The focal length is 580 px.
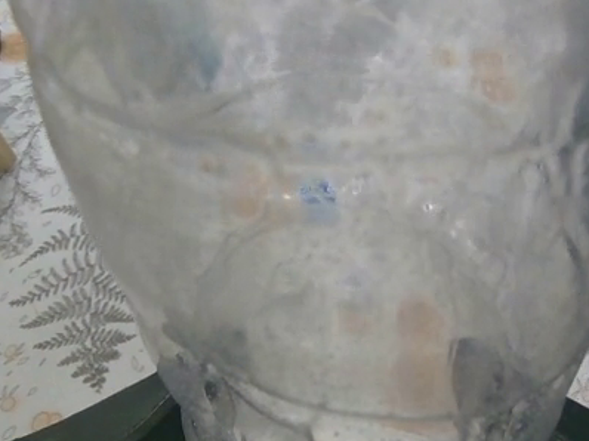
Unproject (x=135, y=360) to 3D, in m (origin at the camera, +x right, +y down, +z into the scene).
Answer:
(-0.097, 0.086, 0.361)

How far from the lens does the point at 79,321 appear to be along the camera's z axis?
1.239ft

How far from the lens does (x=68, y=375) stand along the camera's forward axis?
358mm

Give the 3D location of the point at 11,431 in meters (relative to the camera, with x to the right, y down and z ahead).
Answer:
(-0.163, 0.122, 0.340)

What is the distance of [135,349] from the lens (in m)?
0.364

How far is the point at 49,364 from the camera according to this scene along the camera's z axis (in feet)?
1.187

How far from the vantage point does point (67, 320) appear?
0.378 meters

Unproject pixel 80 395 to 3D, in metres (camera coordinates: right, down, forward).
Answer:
(-0.127, 0.105, 0.350)

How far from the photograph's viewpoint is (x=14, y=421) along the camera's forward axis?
0.343m

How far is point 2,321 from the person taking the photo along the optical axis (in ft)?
1.247

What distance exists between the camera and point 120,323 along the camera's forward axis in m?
0.375

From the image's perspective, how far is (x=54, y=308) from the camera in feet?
1.259
